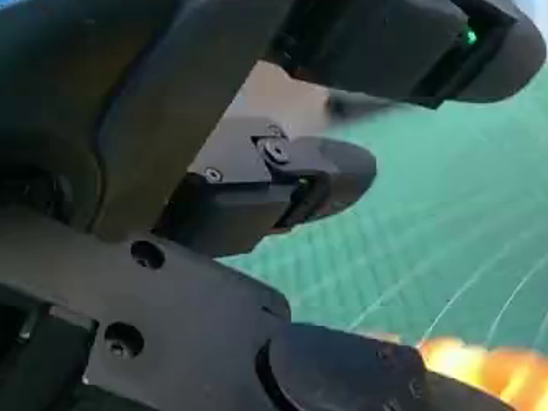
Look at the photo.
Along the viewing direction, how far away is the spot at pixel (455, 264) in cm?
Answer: Around 31.3 centimeters.
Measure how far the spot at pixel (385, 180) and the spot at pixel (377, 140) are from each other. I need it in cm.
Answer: Around 5.0 centimeters.
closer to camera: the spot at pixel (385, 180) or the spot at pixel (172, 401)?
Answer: The spot at pixel (172, 401).
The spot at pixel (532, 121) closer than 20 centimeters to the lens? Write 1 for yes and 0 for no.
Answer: 0
